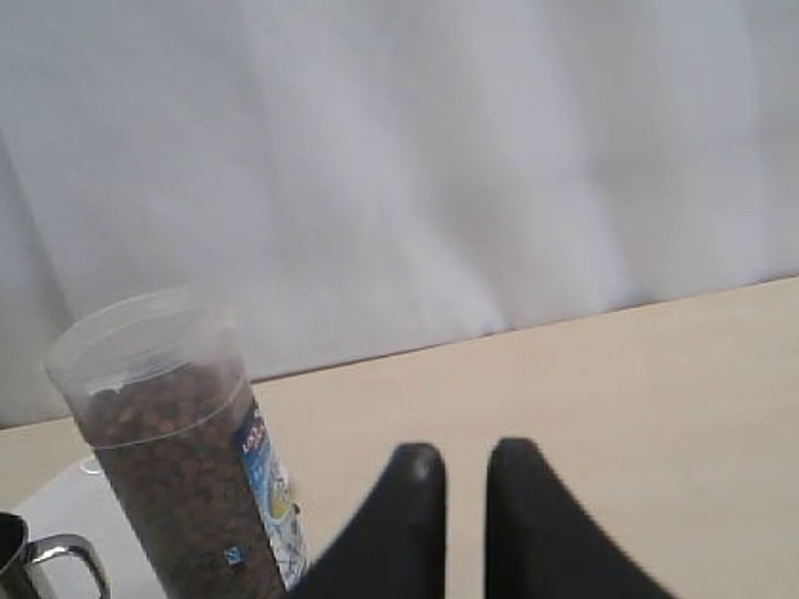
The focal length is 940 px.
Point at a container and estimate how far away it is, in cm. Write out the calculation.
Position in the image: (151, 379)
Endpoints: (119, 498), (263, 421)
Span in pixels = √((263 - 119)² + (498 - 421)²) = 163 px
True span ≈ 7.2 cm
Distance = focal length · true span / span in pixels = 940 · 7.2 / 163 = 41.5 cm
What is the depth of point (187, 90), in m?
0.67
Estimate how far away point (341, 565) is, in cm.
8.5
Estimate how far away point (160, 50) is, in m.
0.66
